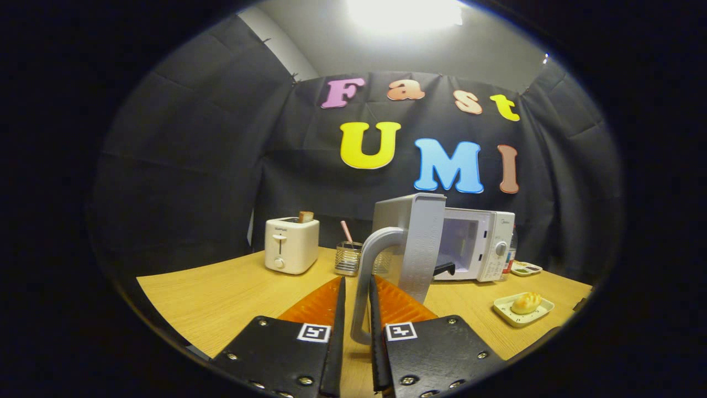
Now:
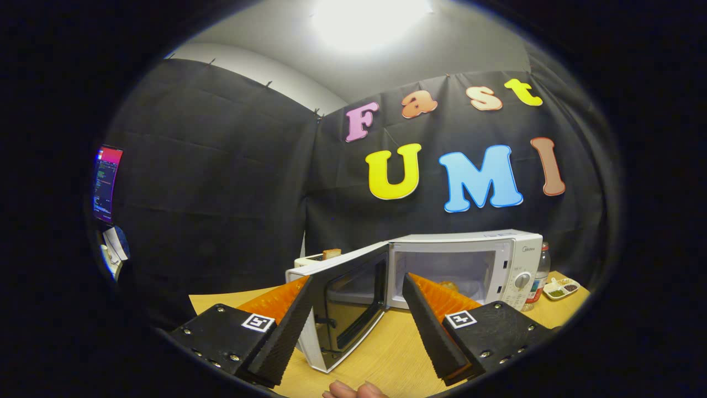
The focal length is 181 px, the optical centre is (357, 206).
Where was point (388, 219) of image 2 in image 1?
[353, 188]
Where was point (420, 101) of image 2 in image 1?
[408, 88]
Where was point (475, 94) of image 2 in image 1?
[461, 97]
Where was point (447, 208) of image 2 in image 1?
[416, 185]
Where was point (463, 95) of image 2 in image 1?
[450, 95]
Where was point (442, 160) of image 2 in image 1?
[418, 143]
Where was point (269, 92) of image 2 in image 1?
[263, 47]
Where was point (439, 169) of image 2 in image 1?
[413, 150]
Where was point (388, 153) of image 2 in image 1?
[365, 126]
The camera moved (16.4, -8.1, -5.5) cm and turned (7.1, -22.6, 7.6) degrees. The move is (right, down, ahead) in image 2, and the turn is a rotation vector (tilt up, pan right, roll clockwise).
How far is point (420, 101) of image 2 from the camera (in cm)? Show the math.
Match in image 1: (408, 88)
Lens distortion: too large to triangulate
Depth ~ 86.7 cm
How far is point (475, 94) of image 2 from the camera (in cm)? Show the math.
Match in image 1: (461, 97)
Lens distortion: too large to triangulate
Depth ~ 65.9 cm
